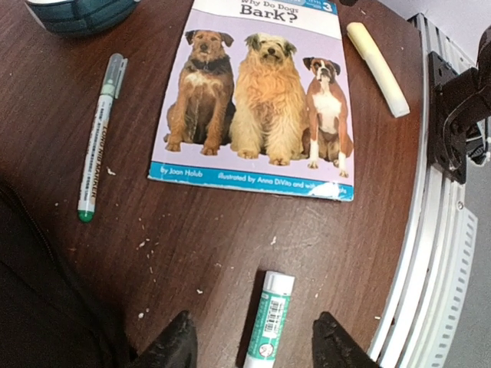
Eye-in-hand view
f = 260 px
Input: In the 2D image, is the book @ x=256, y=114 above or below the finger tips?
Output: above
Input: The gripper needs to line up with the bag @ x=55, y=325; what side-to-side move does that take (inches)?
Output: 4.2 inches left
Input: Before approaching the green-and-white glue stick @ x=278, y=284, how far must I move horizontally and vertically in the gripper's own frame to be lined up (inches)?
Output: 0.6 inches right and 1.3 inches down
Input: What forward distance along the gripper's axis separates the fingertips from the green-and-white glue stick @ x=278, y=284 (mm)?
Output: ~57 millimetres
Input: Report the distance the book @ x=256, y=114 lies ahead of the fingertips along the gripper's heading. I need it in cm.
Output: ~13.1 centimetres
